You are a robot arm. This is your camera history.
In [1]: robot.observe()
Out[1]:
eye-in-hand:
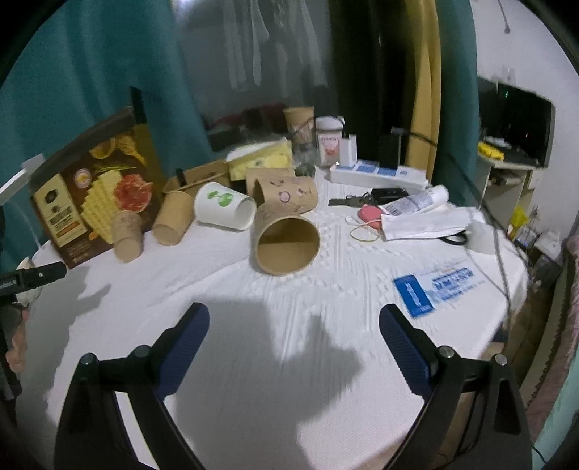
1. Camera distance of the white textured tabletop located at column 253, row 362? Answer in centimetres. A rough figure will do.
Around 18 cm.
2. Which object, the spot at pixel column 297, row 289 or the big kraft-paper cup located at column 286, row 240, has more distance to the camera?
The big kraft-paper cup located at column 286, row 240.
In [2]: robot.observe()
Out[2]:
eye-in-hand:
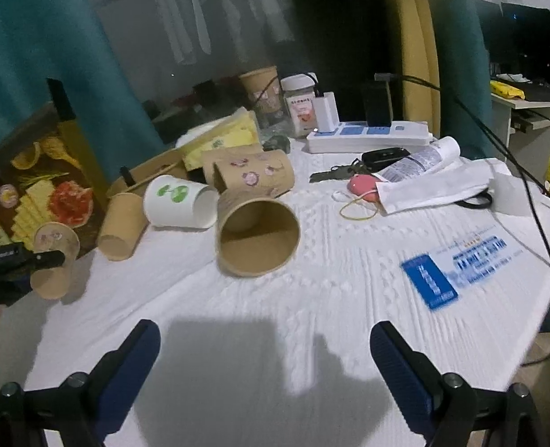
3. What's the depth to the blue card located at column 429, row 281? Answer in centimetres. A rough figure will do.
Around 19 cm.
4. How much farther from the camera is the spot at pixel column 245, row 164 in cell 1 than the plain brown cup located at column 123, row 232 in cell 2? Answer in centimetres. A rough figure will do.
6 cm.
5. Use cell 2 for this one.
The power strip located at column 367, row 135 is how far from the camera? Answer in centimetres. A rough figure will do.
Around 37 cm.
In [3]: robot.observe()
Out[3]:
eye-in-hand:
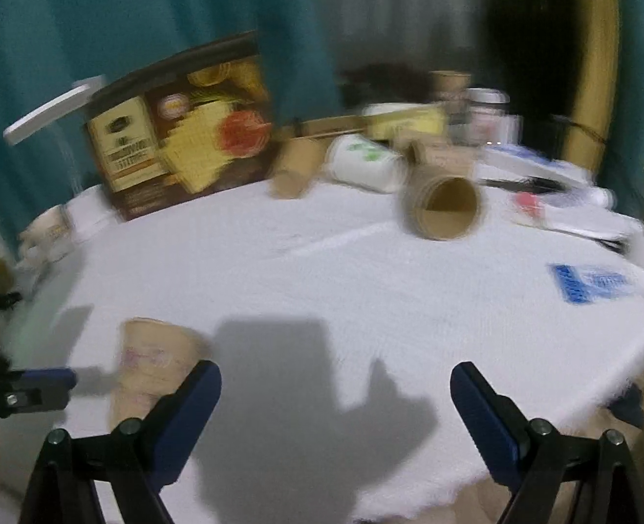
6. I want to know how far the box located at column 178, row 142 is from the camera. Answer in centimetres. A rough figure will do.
Around 43 cm.
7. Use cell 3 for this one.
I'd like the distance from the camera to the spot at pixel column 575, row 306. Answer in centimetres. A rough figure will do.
Around 20 cm.
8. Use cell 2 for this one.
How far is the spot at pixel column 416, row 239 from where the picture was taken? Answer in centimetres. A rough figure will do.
Around 23 cm.
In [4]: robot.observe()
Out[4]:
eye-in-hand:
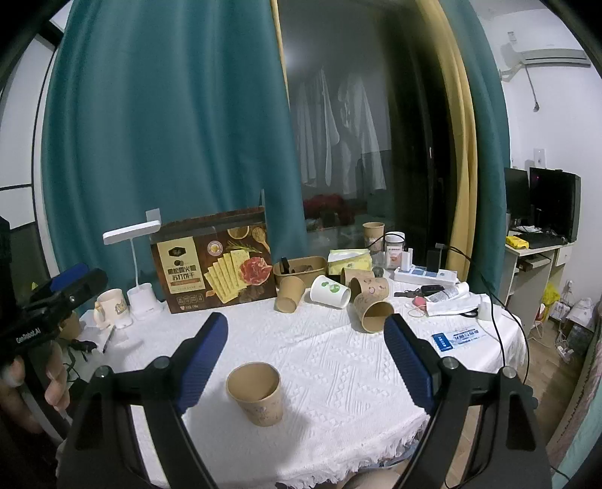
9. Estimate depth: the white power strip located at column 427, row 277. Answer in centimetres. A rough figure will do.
Around 59 cm.
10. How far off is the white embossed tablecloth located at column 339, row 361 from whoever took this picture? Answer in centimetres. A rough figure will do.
Around 39 cm.
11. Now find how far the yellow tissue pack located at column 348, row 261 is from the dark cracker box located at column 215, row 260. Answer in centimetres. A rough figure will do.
Around 37 cm.
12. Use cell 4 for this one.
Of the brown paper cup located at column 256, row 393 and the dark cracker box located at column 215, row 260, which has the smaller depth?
The brown paper cup.
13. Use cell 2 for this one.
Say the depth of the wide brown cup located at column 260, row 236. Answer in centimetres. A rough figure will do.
Around 29 cm.
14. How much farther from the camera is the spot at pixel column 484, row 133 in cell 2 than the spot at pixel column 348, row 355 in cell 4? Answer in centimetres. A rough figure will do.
22 cm.
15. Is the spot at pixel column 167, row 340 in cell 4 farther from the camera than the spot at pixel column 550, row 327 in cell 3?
Yes.
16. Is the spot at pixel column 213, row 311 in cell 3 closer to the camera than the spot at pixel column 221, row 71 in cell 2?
Yes.
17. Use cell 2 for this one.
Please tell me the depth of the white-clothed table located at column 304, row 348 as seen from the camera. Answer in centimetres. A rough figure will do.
Around 18 cm.
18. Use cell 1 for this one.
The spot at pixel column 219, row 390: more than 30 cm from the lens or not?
No.
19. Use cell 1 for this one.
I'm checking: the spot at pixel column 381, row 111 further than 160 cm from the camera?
No.
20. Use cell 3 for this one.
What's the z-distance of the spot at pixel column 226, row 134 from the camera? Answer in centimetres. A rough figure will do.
Around 44 cm.
